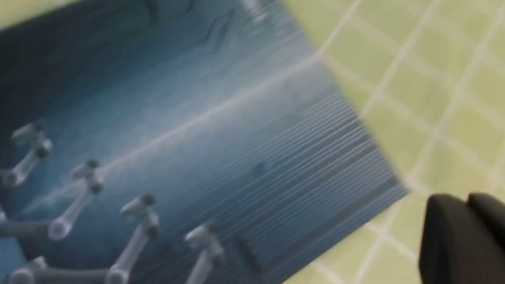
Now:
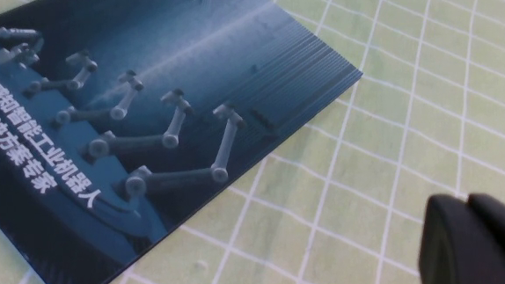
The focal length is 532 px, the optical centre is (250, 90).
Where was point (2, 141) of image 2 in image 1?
out of view
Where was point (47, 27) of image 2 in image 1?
[4, 76]
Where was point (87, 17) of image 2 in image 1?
[58, 64]
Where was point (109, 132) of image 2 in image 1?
[40, 258]
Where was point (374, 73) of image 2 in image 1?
[431, 187]
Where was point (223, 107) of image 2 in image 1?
[202, 230]
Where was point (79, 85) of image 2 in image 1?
[19, 180]
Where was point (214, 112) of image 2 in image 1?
[186, 238]
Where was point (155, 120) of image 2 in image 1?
[105, 244]
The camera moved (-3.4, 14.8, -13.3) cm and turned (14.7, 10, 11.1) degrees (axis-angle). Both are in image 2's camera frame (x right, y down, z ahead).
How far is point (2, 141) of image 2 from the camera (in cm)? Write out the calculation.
Match in image 1: out of view, so can't triangulate
Estimated depth ≈ 33.5 cm
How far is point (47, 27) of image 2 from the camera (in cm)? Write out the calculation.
Match in image 1: (4, 76)
Lens distortion: small
Corrected for the turn = (4, 76) rotated by (-14.7, -10, -11.1) degrees = (-117, 286)
Shift in y = 286 - 27 = 259 px
Pixels from centre = 286 - 90 = 196 px
Depth = (focal length * move down - pixels from centre * move ahead) / shift = (532 * 14.8 - 196 * (-13.3)) / 259 = (7873.6 - (-2606.8)) / 259 = 10480.4 / 259 = 40.5 cm
